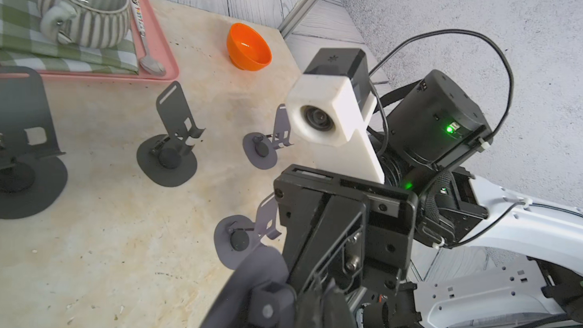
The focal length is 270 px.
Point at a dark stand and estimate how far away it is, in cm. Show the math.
Position in the image: (7, 180)
Endpoints: (5, 67), (5, 218)
Size in pixels = 218 - 67 = 151 px
Physical size ≈ 14.7 cm
Distance = focal length * physical size / size in pixels = 270 * 14.7 / 151 = 26.3 cm
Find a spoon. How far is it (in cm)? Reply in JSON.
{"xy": [148, 62], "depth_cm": 46.1}
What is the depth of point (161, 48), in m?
0.50
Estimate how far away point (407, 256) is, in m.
0.18
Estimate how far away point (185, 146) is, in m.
0.39
